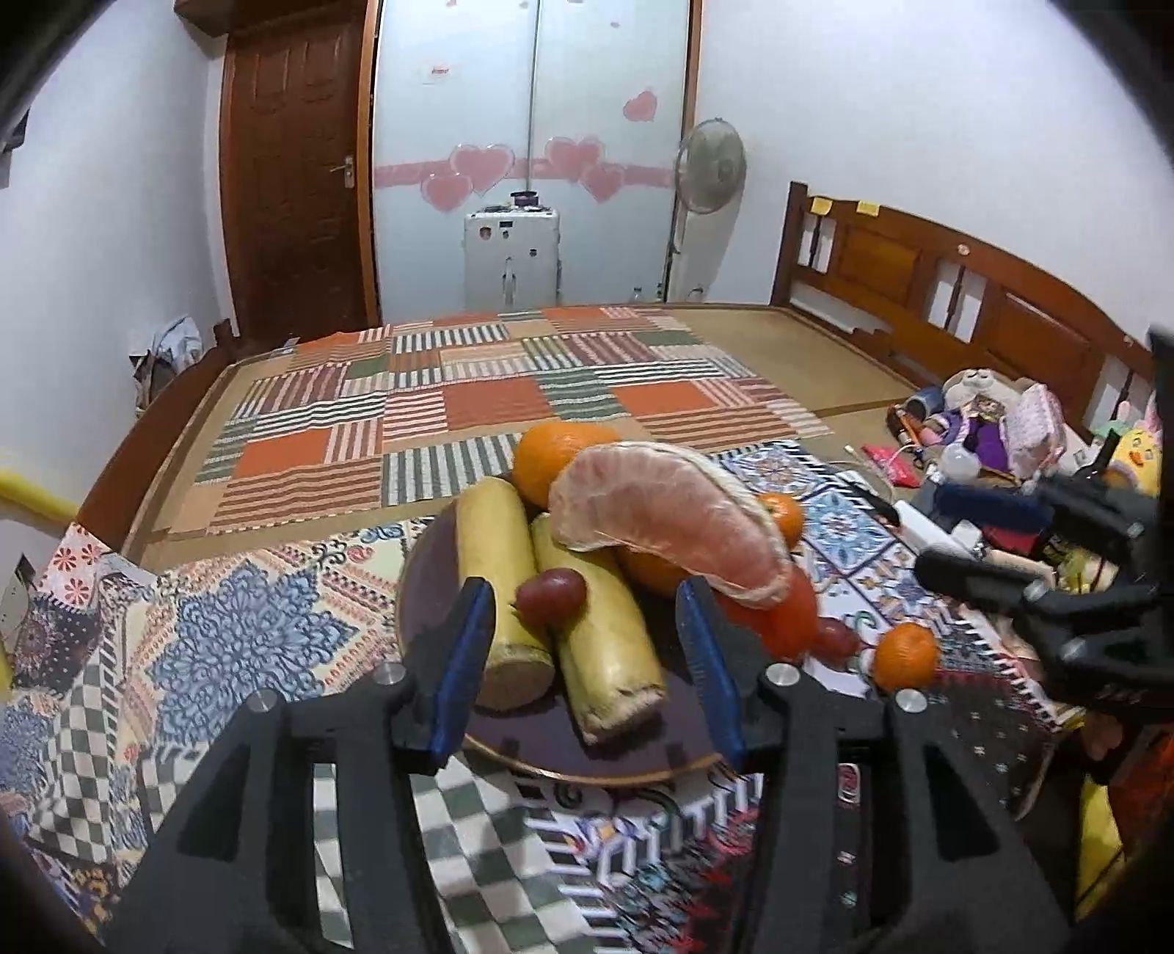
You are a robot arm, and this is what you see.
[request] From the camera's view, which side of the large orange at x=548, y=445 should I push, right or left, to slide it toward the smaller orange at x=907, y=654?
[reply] left
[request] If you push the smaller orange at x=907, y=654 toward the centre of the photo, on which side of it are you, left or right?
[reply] right
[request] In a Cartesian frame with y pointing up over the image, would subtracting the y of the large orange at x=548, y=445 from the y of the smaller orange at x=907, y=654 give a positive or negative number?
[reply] negative
